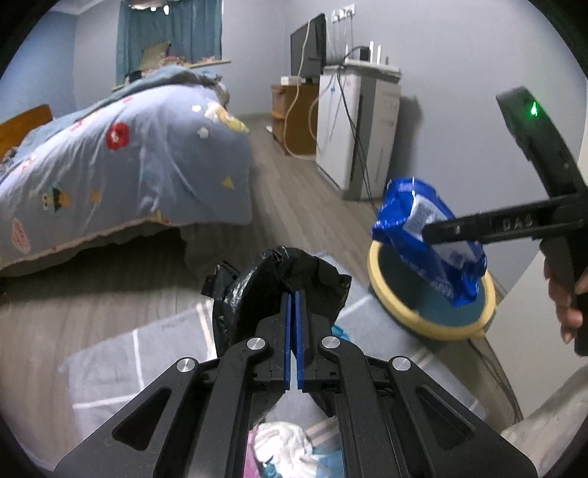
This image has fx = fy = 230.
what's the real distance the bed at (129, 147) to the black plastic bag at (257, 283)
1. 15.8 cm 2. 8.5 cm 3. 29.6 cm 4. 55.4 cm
4
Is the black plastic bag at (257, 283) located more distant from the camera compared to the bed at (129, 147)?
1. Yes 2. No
2
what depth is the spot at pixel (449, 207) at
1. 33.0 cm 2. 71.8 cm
2
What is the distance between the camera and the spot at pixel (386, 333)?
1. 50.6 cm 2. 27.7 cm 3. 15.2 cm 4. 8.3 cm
2
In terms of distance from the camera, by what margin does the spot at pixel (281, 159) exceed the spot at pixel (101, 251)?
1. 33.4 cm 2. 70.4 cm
2
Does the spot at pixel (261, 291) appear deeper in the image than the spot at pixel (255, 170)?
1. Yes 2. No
2
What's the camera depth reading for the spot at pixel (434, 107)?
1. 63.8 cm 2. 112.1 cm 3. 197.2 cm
1
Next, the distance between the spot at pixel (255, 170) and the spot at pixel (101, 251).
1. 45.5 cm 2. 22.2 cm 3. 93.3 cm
3
